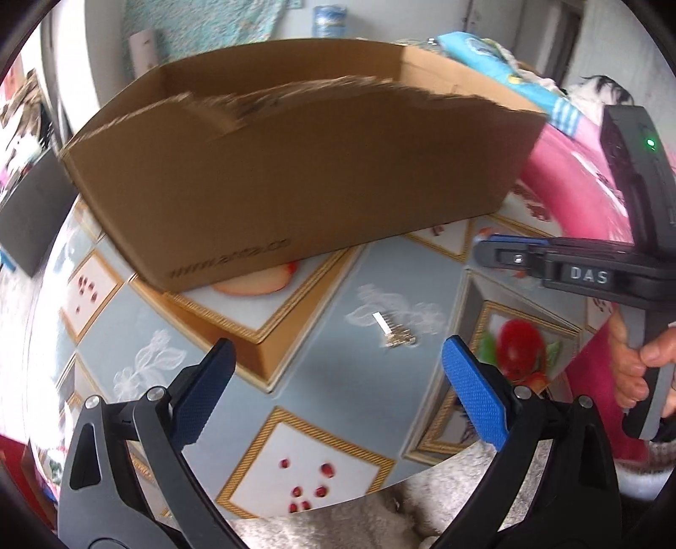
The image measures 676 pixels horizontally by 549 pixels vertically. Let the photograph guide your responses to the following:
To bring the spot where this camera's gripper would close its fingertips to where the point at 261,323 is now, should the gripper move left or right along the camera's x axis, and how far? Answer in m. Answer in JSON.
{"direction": "left", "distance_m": 0.044}

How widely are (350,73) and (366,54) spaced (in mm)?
34

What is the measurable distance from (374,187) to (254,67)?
22.0 cm

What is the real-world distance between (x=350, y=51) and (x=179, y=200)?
0.27 m

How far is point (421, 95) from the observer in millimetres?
91

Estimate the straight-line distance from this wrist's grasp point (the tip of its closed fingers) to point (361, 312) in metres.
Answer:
0.02

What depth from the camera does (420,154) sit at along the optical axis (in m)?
0.12

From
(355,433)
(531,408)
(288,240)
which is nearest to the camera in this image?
(531,408)

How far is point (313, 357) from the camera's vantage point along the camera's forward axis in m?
0.13

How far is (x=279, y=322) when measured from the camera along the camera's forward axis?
5.52 inches

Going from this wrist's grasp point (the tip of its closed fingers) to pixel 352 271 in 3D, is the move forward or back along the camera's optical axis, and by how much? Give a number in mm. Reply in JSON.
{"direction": "forward", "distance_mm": 33}

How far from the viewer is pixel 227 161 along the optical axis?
0.09m

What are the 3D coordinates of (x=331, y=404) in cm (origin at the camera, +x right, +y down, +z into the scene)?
(-0.4, 6.7, 11.7)

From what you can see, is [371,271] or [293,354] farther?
[371,271]

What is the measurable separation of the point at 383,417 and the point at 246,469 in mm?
74

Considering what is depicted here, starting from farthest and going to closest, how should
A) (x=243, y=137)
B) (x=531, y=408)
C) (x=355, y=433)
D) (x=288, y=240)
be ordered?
(x=288, y=240) → (x=355, y=433) → (x=243, y=137) → (x=531, y=408)

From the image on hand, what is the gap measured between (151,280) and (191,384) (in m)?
0.09

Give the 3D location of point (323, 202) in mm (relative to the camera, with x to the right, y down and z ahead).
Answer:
(-8, -34, 129)

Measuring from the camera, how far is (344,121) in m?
0.09

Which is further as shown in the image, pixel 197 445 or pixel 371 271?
pixel 371 271

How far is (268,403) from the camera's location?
0.11 metres

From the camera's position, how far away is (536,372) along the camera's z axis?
128 millimetres

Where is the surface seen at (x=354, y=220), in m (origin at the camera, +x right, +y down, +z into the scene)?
(0.009, -0.029, 0.152)

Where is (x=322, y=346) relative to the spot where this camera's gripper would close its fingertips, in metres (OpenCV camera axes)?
(-0.009, 0.007, 0.004)

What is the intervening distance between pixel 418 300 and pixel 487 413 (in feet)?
0.31

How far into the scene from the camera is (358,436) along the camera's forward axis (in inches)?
4.24

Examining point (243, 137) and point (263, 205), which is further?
point (263, 205)
